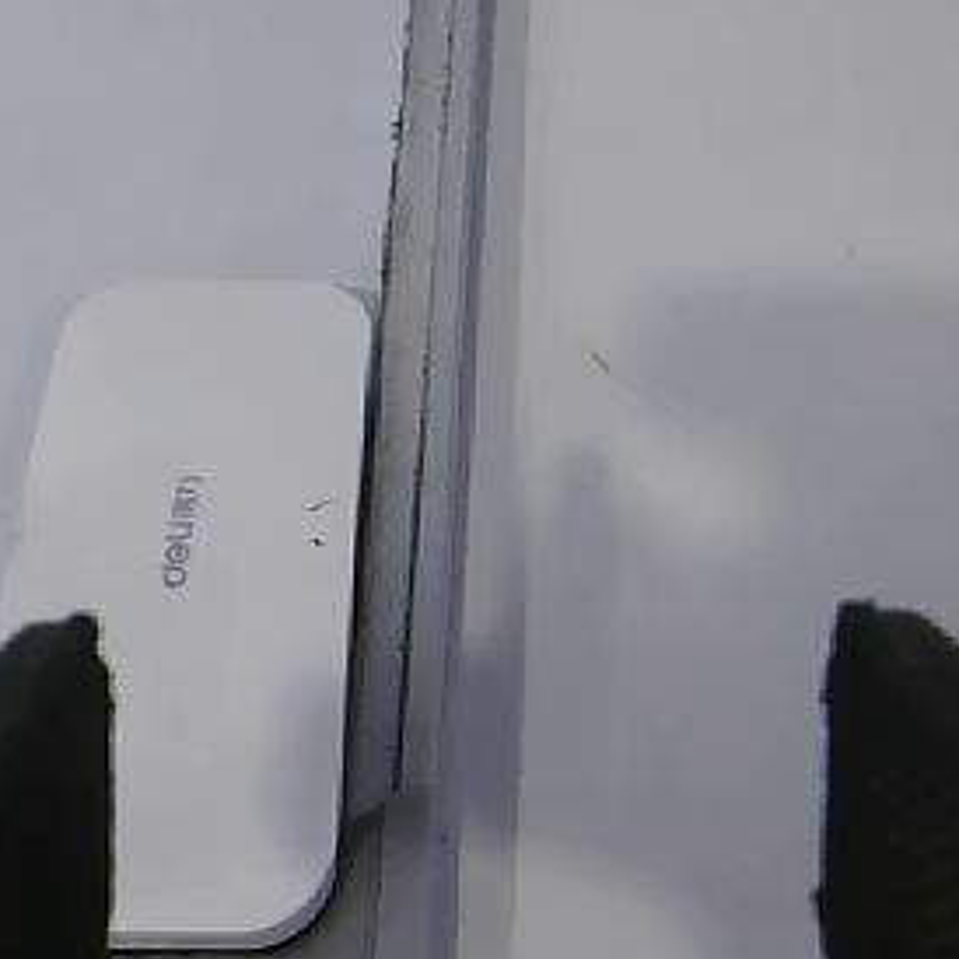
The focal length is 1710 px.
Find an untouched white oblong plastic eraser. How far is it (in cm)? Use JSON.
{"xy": [194, 484], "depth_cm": 31.6}
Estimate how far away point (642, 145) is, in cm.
41.9
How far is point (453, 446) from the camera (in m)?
0.37
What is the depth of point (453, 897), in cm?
31.6
